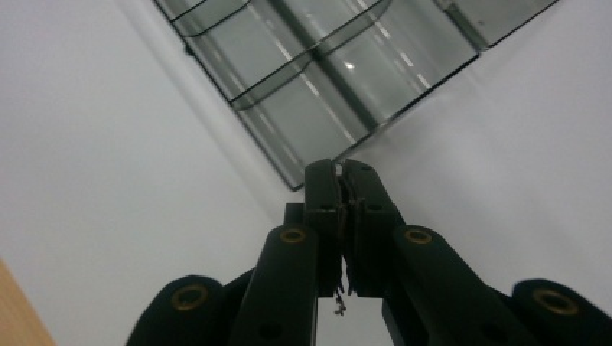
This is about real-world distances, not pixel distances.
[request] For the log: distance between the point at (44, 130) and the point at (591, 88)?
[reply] They're about 36.0 cm apart.
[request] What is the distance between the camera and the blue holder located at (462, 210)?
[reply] The camera can't see the blue holder from here.
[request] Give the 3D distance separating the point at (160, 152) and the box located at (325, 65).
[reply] Roughly 11.8 cm.
